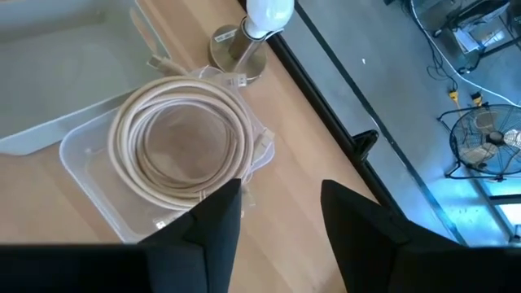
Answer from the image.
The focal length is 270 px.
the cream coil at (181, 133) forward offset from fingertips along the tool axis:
0.254m
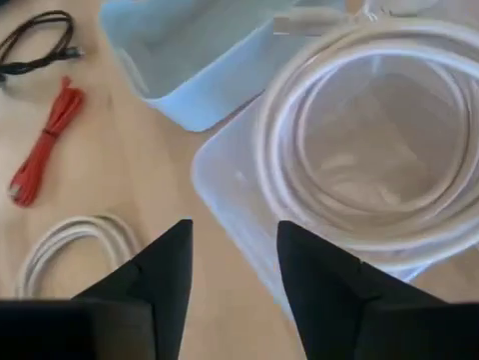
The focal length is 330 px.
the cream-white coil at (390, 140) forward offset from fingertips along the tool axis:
0.154m
